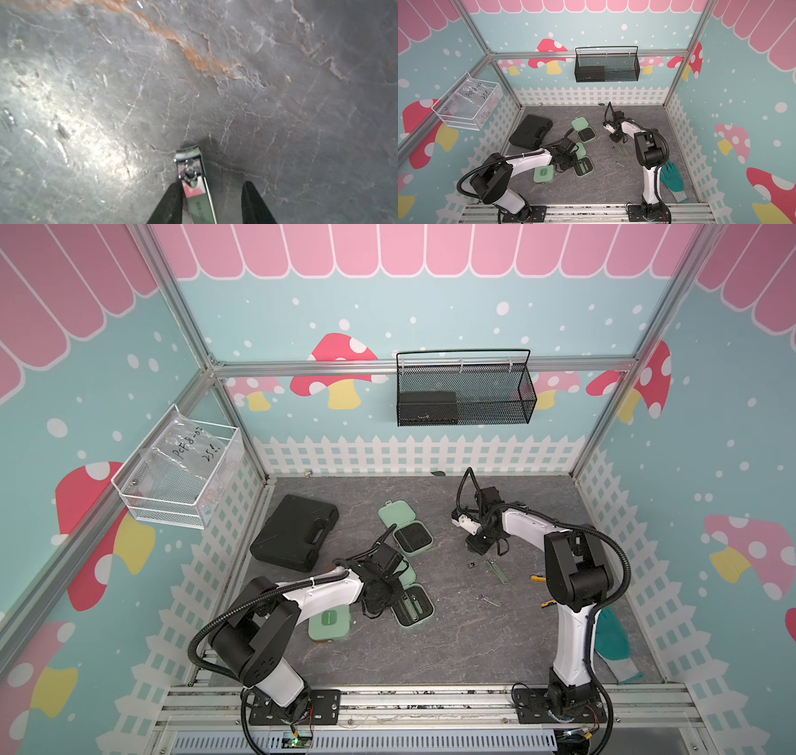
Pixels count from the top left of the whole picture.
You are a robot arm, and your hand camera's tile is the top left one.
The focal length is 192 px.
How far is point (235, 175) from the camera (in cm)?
10.2
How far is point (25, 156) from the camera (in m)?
0.092
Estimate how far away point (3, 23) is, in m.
0.084
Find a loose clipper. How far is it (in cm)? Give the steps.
Pixel: (202, 213)
Endpoints: (186, 201), (210, 195)
Size in the image = sqrt((210 - 186)^2 + (201 - 195)^2) = 25 px
Actual size ≈ 1.3 cm
Depth = focal length * actual size / size in the image = 192 * 1.3 / 25 = 10.0 cm
